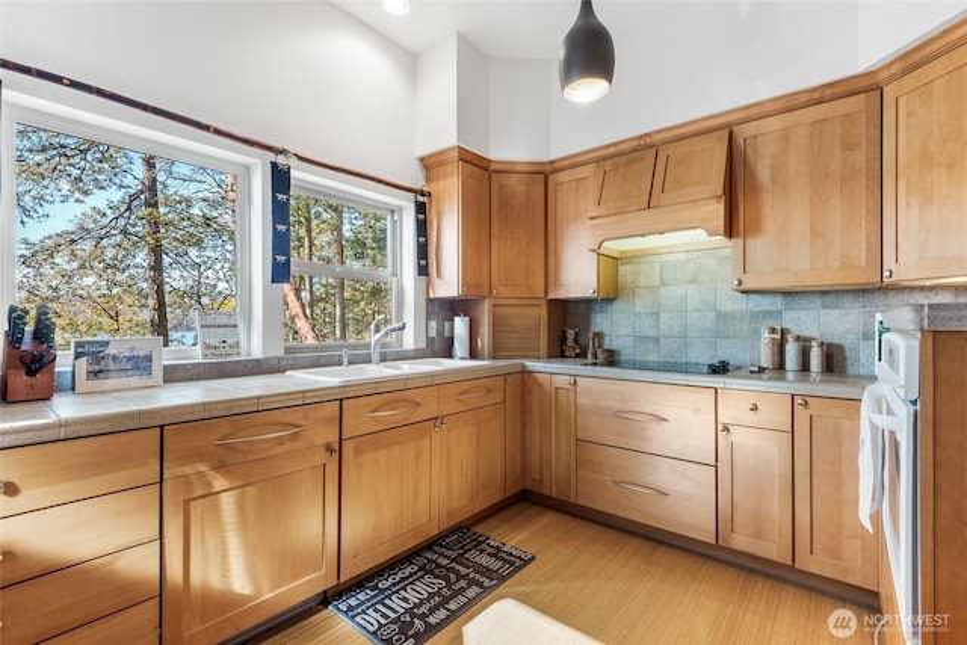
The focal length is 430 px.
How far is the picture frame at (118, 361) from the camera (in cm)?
164.7
